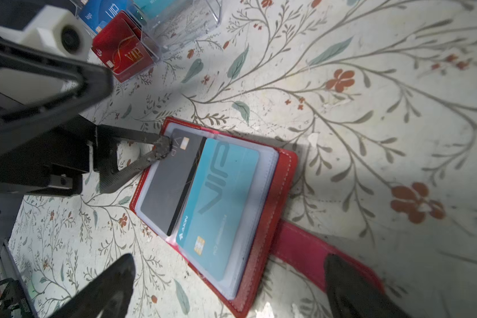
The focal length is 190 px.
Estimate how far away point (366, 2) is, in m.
0.126
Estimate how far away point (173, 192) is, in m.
0.175
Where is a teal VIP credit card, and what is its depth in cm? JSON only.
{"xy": [216, 200], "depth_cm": 14.3}
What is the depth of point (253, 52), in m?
0.171
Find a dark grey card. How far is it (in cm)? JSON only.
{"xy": [174, 173], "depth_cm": 18.0}
